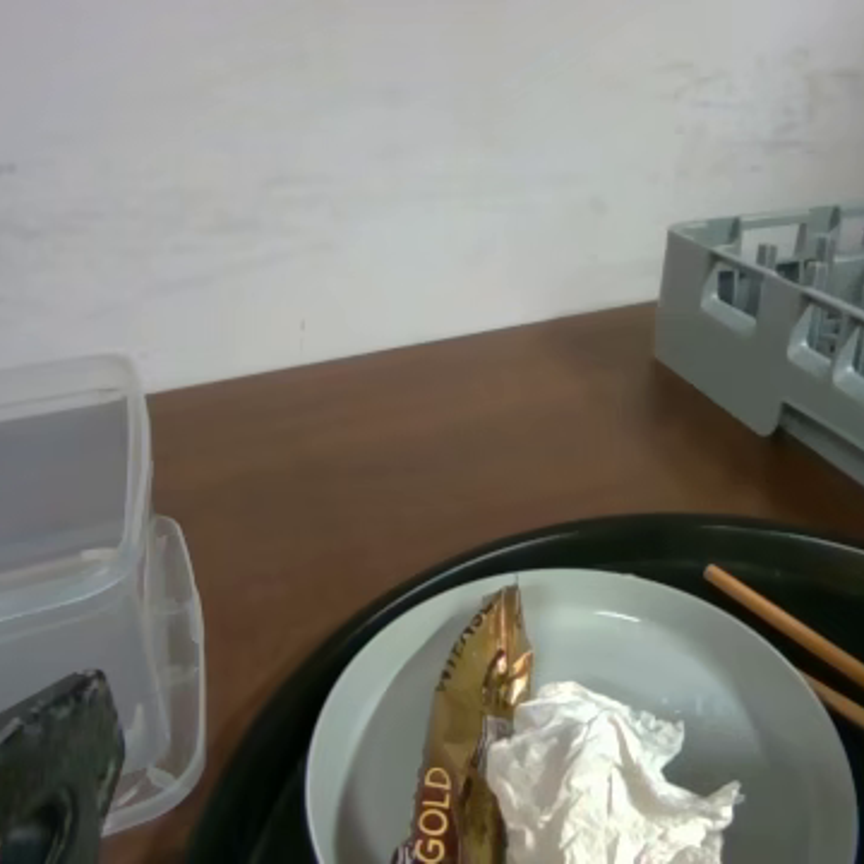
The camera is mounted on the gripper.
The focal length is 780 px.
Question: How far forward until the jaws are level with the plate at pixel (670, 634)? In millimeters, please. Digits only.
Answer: 192

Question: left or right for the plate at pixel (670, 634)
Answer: right

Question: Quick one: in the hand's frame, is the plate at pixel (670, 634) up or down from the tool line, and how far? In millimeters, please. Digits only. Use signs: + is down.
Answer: 153

